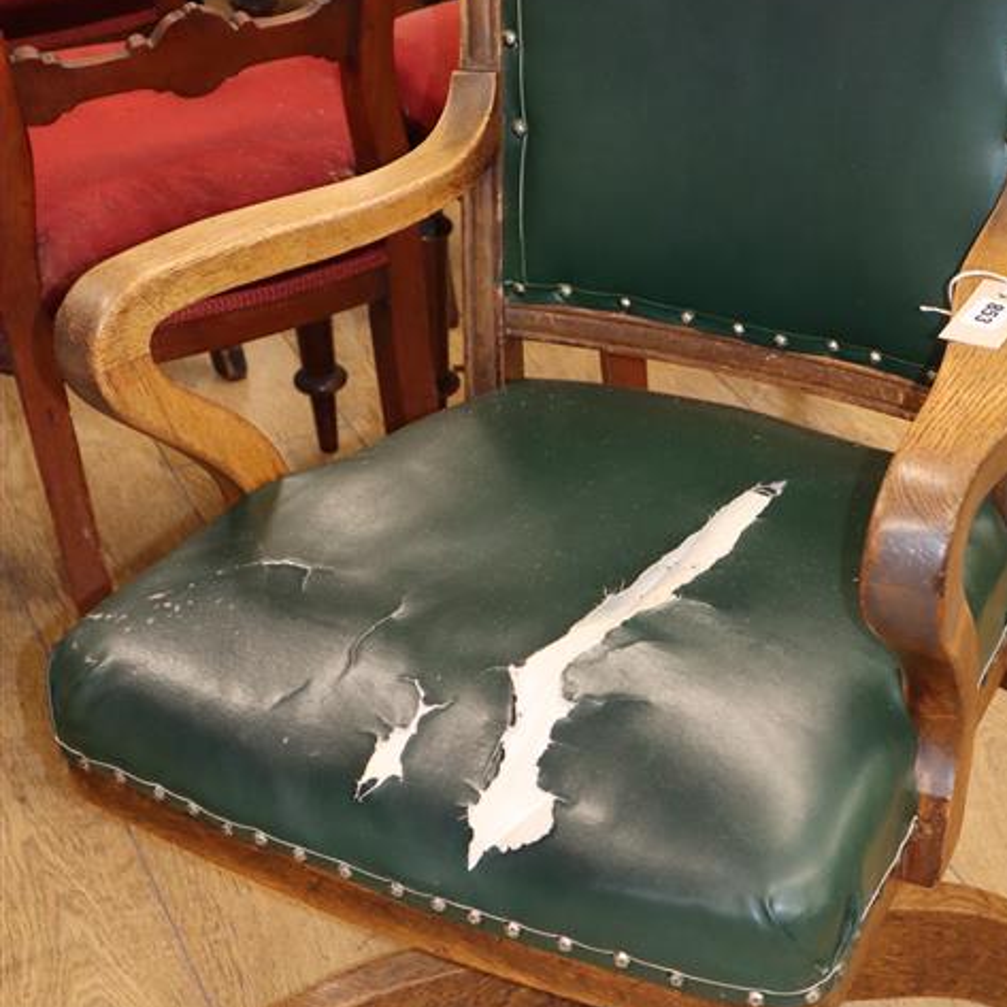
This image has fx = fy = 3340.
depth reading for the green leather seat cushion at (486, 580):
1.92 meters
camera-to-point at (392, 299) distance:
2.50 meters
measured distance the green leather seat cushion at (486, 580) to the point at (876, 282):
0.31 meters
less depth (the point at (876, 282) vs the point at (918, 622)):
The point at (918, 622)
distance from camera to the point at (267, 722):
1.86 meters
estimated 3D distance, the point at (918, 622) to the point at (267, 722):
0.38 meters
